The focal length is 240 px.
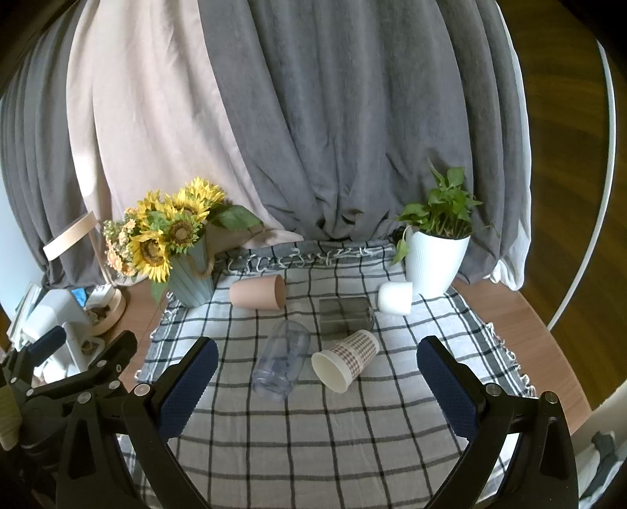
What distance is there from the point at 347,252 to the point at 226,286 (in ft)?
0.949

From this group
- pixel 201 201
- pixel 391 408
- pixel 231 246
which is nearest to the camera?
pixel 391 408

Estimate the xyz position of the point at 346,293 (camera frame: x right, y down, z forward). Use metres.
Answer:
(0.065, 0.061, 0.483)

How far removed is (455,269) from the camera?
0.393 metres

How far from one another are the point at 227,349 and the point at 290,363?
0.424 feet

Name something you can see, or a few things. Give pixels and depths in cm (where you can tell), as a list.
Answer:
- small white cup (395, 298): 39.7 cm
- clear plastic cup (281, 359)
- checked cloth (314, 439): 25.4 cm
- pink cup (259, 292): 42.4 cm
- grey glass cup (346, 315)
- white plant pot (435, 262): 38.4 cm

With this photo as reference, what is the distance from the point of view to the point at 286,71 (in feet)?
0.989

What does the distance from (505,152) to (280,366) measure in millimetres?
559

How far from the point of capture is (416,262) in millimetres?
412

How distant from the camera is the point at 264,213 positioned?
0.468 meters

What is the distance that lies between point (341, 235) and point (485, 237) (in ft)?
1.019

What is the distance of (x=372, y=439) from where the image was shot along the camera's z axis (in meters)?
0.246

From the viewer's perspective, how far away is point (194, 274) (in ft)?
1.404

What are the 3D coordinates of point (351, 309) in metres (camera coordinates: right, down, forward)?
(0.063, 0.078, 0.400)

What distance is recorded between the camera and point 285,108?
345 millimetres

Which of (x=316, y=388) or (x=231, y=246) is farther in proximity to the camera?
(x=231, y=246)

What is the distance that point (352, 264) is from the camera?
54.7 cm

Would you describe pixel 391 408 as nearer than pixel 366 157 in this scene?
Yes
